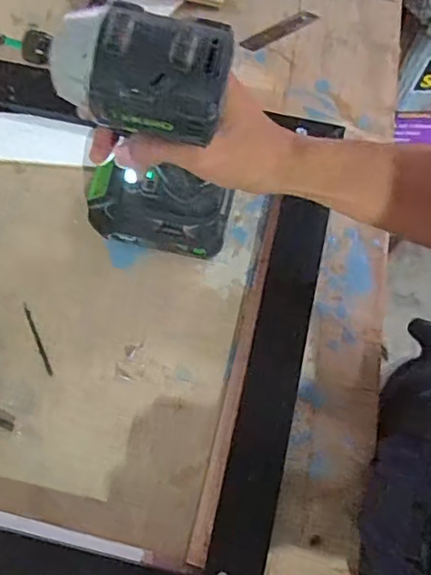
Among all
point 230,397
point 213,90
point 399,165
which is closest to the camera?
point 213,90

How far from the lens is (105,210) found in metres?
0.503

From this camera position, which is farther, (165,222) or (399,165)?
(165,222)

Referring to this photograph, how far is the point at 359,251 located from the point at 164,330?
0.634 ft

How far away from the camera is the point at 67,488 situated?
1.534ft

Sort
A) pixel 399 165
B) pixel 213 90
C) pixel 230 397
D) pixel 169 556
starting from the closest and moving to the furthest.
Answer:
pixel 213 90, pixel 399 165, pixel 169 556, pixel 230 397

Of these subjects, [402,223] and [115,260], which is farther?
[115,260]

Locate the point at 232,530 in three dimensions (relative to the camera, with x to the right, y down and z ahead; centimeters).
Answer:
(1.3, 19.3, 45.6)

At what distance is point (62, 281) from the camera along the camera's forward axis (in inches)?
20.47

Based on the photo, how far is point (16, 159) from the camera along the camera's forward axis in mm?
560

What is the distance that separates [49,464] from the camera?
0.474 m

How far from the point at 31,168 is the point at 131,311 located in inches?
6.86

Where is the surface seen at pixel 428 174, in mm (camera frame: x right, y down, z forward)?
(136, -72, 378)

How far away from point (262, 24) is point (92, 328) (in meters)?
0.365

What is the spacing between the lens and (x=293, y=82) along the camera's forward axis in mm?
589

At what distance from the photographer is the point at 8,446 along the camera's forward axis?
478mm

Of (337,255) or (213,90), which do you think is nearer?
(213,90)

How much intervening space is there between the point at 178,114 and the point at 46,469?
0.309 m

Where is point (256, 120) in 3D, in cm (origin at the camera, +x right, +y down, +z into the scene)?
(2.7, -10.9, 38.7)

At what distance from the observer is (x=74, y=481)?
47.0 cm

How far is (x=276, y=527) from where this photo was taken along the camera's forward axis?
462 mm

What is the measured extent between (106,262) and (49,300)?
61 mm

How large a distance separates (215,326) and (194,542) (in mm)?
178
